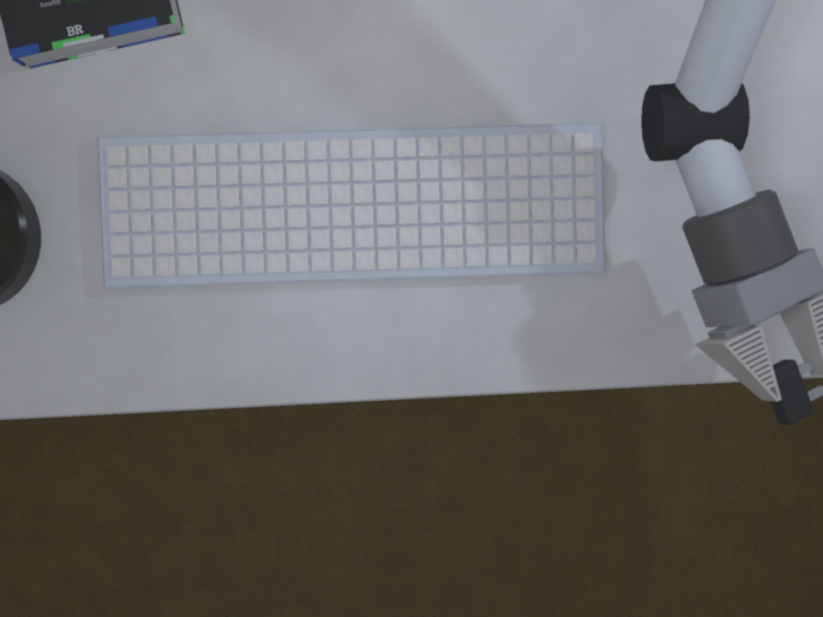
Query: distance from camera to the charger near <794, 392> (cm)? Round it. Reply in plain English.
Result: From where the picture was taken, the charger near <794, 392> is about 64 centimetres away.
Query: distance from camera to point <531, 308> (cm)? Round it. Reply in plain English.
Result: From where the picture was taken, point <531, 308> is about 74 centimetres away.
Query: distance from camera to point <544, 263> (cm)? Round it. Reply in plain English.
Result: From where the picture was taken, point <544, 263> is about 72 centimetres away.
